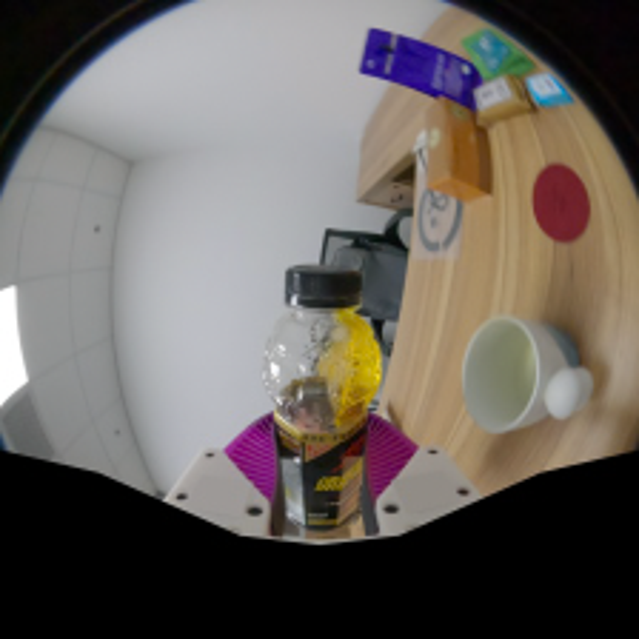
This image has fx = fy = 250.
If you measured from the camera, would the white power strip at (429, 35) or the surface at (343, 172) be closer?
no white power strip visible
